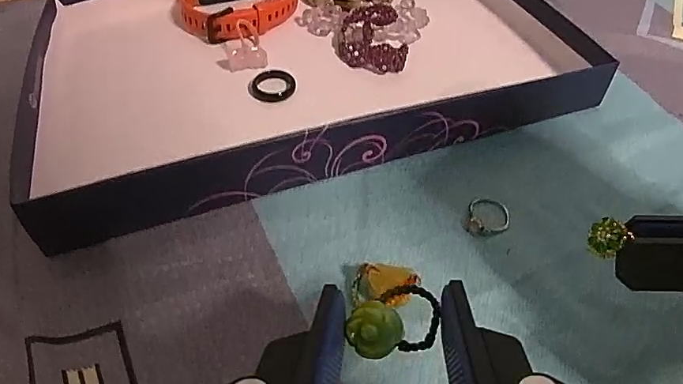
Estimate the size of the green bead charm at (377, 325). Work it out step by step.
Physical span ≈ 1.5 cm
Edge pixels: (354, 349), (394, 309)
Span in the image = √((394 - 354)² + (349 - 309)²) = 57 px
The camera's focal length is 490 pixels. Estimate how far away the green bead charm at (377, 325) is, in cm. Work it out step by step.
Depth = focal length × physical span / span in the image = 490 × 1.5 / 57 = 12.9 cm
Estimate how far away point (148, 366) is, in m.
0.138
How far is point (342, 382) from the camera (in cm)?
14.6
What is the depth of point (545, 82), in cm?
22.5
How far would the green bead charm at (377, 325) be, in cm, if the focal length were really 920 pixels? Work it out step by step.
Depth = focal length × physical span / span in the image = 920 × 1.5 / 57 = 24.2 cm
